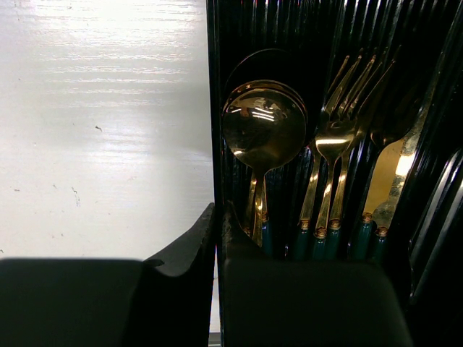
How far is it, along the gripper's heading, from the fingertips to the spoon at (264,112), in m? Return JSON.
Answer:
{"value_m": 0.029}
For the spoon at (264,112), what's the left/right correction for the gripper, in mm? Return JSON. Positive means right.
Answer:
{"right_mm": 22}
